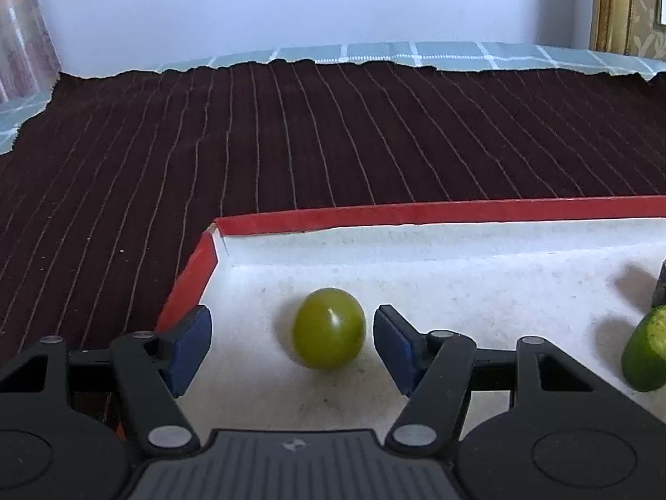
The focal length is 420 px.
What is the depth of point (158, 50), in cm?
85.0
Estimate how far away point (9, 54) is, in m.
0.829
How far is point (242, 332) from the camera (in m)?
0.193
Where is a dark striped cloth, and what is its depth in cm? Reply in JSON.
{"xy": [298, 133], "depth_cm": 33.3}
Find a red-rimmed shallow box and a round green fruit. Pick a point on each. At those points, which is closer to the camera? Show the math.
Red-rimmed shallow box: at (465, 214), depth ≈ 19.3 cm
Round green fruit: at (328, 336), depth ≈ 15.8 cm
Depths: 15.8 < 19.3
Answer: round green fruit
